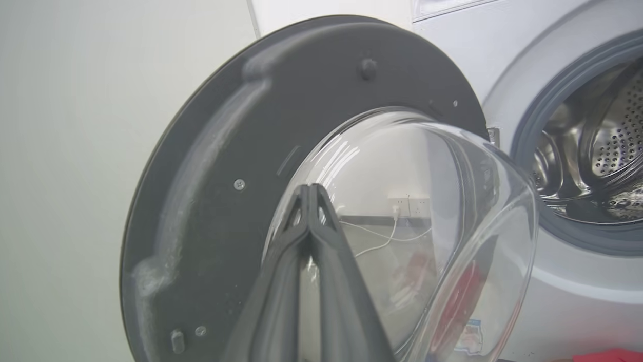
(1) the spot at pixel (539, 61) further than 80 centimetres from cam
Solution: No
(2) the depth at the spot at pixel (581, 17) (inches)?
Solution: 11.8 inches
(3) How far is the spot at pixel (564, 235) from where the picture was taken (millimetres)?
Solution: 411 millimetres
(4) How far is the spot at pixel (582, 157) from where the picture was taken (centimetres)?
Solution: 37.2 centimetres
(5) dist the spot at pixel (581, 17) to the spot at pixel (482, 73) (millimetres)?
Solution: 130 millimetres
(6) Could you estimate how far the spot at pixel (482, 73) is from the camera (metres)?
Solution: 0.365 metres
